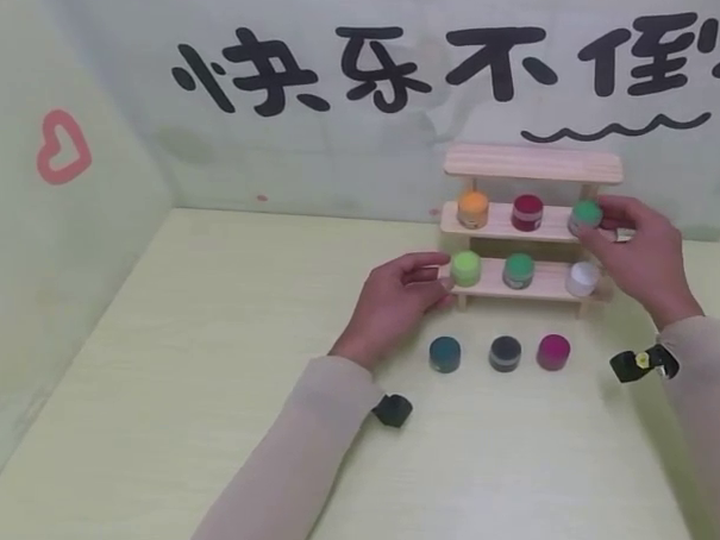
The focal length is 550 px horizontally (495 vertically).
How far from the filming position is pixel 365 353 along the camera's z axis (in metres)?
0.553

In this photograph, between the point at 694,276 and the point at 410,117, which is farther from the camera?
the point at 694,276

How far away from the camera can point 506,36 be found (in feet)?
1.544

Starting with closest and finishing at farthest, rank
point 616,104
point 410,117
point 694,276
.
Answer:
point 616,104
point 410,117
point 694,276

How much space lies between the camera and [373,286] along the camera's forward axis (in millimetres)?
597

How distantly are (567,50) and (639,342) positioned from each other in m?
0.364

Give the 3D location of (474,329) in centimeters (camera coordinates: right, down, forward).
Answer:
(12.9, 7.7, 63.5)

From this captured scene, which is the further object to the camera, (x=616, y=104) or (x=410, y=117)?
(x=410, y=117)

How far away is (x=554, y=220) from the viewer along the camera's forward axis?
1.943 ft

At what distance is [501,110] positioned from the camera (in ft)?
1.827

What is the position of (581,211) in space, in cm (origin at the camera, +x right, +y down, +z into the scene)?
(22.9, -6.5, 54.6)

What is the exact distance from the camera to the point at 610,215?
0.545 m

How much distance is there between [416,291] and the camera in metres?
0.597

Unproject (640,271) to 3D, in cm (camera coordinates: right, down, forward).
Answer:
(25.9, 0.5, 48.0)

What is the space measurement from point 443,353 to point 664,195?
33.3 centimetres

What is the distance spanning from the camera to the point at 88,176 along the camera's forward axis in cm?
65.1

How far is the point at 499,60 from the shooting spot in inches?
19.61

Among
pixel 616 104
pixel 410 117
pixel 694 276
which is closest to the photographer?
pixel 616 104

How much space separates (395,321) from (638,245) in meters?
0.249

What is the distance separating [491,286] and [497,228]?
0.242 ft

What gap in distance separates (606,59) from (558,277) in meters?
0.267

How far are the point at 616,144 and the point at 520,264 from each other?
18.5 cm
